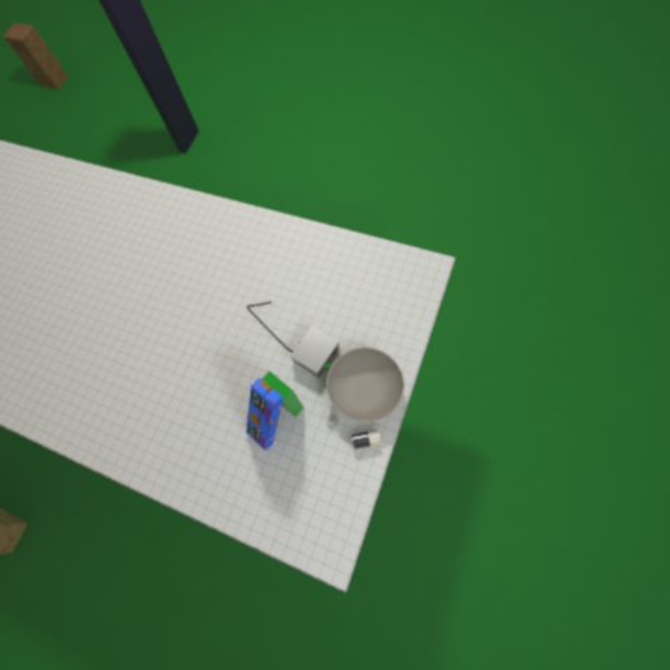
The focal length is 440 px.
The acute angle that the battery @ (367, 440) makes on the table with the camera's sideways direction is 11 deg.
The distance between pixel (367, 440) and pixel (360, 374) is 16 cm.
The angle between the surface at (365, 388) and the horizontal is 0 deg.
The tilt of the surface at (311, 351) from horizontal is 0 deg.
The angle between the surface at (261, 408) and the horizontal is 65 deg.
